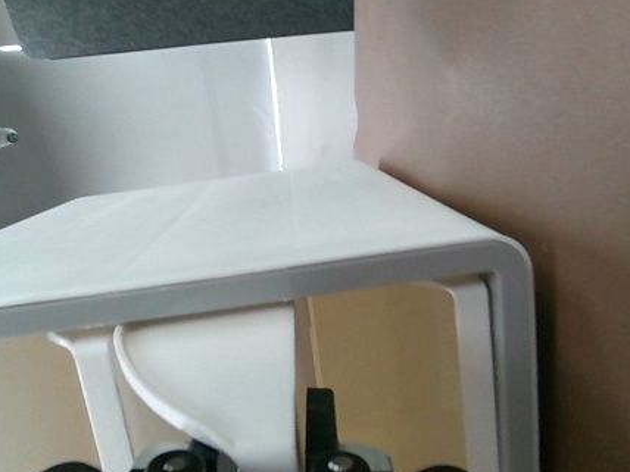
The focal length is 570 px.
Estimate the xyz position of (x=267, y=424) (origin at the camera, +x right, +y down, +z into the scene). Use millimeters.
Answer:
(-11, 45, 135)

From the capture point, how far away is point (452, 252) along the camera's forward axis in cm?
19.7

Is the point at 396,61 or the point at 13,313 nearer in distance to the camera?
the point at 13,313

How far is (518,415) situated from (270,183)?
0.26m

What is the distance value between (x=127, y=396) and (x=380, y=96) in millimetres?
349

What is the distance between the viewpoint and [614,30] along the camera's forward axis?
15.0 cm

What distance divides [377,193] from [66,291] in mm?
179

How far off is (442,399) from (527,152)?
0.11 meters

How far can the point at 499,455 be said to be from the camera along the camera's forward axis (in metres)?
0.22

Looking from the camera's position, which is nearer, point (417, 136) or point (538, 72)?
point (538, 72)

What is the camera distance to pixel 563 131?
0.601ft

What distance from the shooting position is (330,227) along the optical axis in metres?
0.25

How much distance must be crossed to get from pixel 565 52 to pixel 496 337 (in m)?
0.10

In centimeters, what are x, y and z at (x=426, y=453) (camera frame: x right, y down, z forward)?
(6.6, 12.9, 34.0)

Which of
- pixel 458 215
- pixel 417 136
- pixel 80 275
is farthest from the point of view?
pixel 417 136

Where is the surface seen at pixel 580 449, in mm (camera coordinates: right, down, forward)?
(90, 72, 194)

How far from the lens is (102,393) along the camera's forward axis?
195 millimetres

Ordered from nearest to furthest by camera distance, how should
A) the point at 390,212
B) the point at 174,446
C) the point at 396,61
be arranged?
1. the point at 174,446
2. the point at 390,212
3. the point at 396,61

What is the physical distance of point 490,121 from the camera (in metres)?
0.24

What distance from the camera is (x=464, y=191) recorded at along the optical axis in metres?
0.29

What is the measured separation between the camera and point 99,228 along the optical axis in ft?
1.06

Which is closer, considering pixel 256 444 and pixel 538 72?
pixel 256 444

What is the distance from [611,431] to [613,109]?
96 mm
